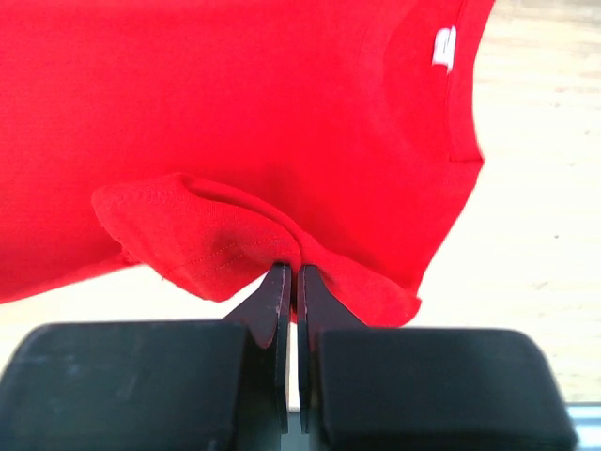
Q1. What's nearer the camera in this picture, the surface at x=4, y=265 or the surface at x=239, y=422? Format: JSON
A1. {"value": "surface at x=239, y=422"}

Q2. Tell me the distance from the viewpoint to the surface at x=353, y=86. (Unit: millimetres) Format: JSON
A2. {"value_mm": 294}

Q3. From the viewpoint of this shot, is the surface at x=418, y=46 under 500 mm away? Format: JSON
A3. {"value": true}

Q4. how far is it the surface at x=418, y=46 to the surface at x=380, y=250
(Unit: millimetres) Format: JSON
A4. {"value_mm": 170}

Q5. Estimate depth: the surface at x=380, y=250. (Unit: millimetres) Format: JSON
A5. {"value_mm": 307}

